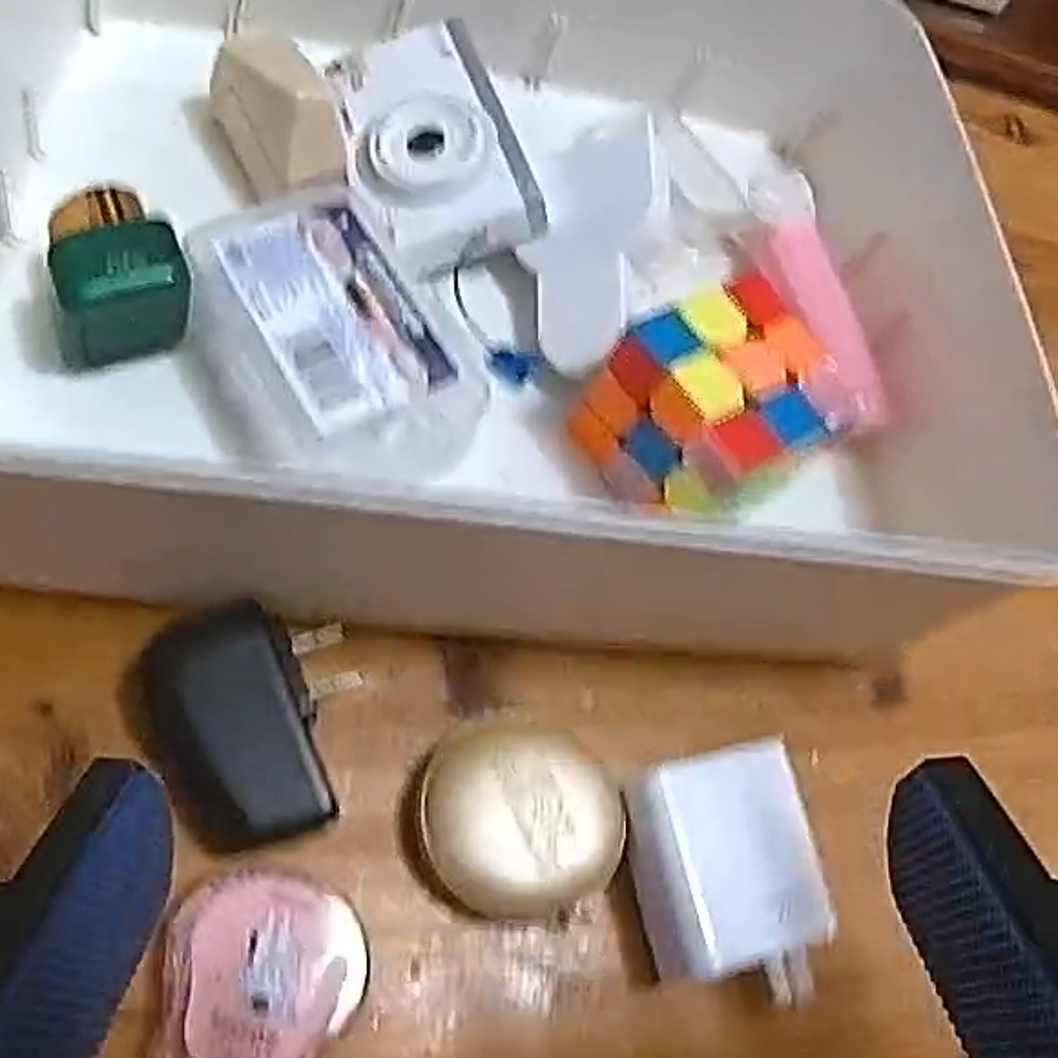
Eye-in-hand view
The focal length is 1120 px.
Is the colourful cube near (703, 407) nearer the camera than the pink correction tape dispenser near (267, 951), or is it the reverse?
pink correction tape dispenser
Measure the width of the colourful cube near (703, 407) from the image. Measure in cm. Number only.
7.3
